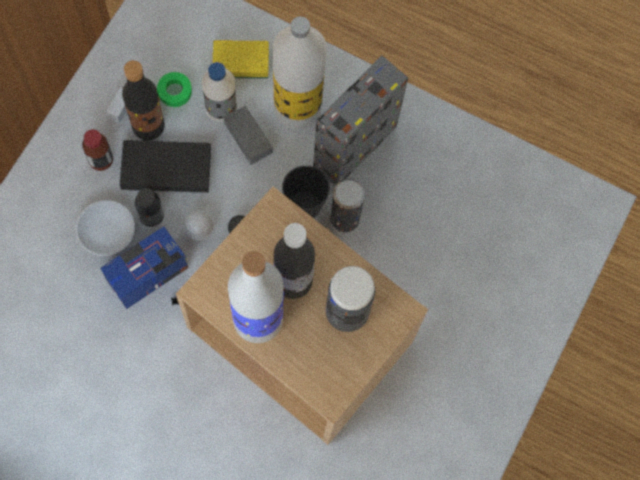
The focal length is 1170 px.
> the depth at the box at (165,166)? Tell me briefly.
The box at (165,166) sits 6.8ft from the camera.
> farther from camera: the bottle at (256,298) or the block at (116,108)? Use a full sentence.
When the bottle at (256,298) and the block at (116,108) are compared by camera distance, the farther is the block.
> How far into the scene is the spot at (390,197), counting from the camera? Use a full sentence.
As far as I can tell, the spot at (390,197) is 6.9ft from the camera.
> The spot at (260,303) is how far from the camera? Use a full sentence.
In camera coordinates, the spot at (260,303) has a depth of 5.2ft.
> Looking at this photo, what's the depth of the spot at (593,368)? Use a full sentence.
The camera sees the spot at (593,368) at a depth of 9.2ft.
